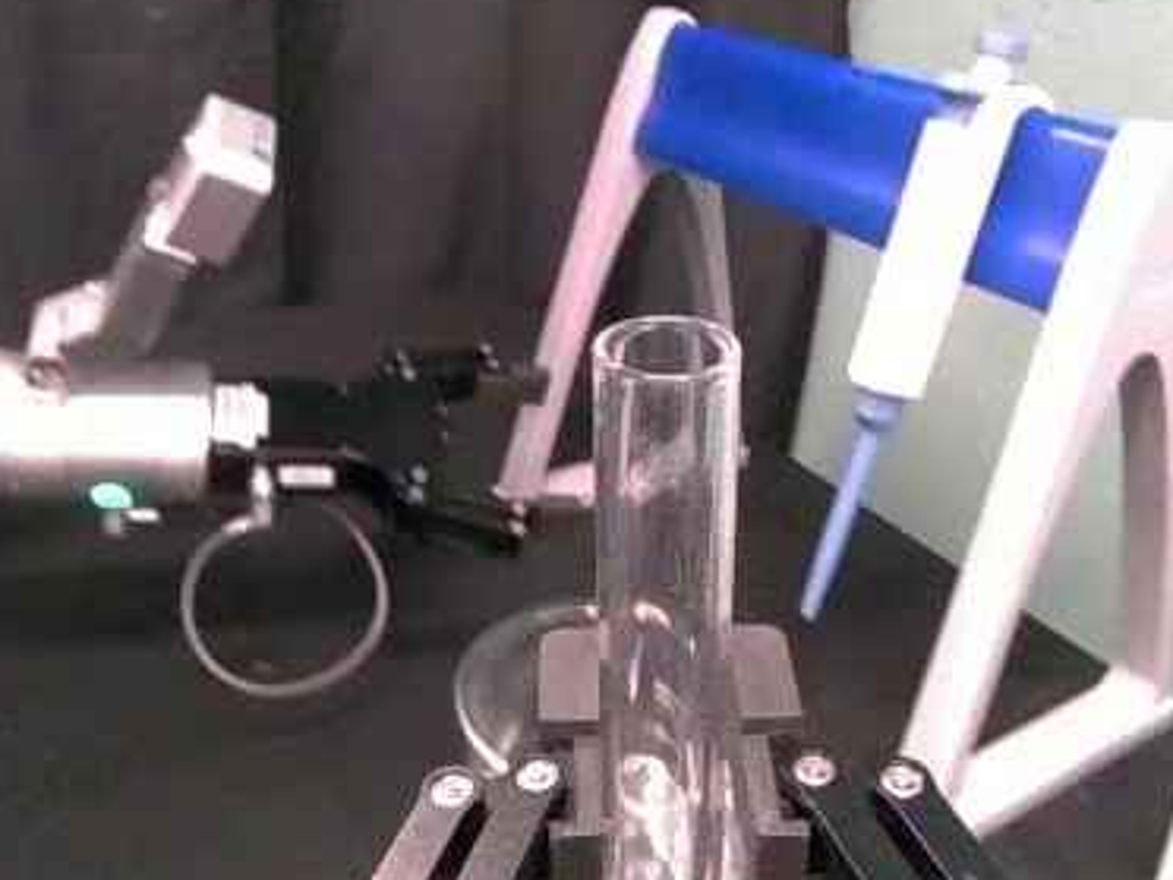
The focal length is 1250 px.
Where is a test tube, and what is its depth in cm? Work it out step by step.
Location: (676, 758)
Edge pixels: (600, 619), (729, 617)
Size in the image = sqrt((729 - 600)**2 + (619 - 617)**2) = 129 px
Actual size ~ 1.5 cm
Depth = focal length * actual size / size in the image = 1250 * 1.5 / 129 = 14.5 cm
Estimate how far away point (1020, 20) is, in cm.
92.5
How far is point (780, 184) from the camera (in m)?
0.55
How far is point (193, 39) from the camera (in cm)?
84.7
